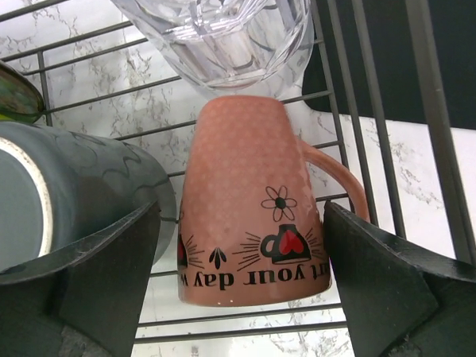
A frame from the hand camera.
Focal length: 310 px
Were the dark grey mug located at [63, 185] moved across to the gripper's other side, would it appear right of the gripper in the image? Format: JSON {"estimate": "yes"}
To hide the dark grey mug located at [63, 185], which half of the photo should you cover, the right or left? Format: JSON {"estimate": "left"}
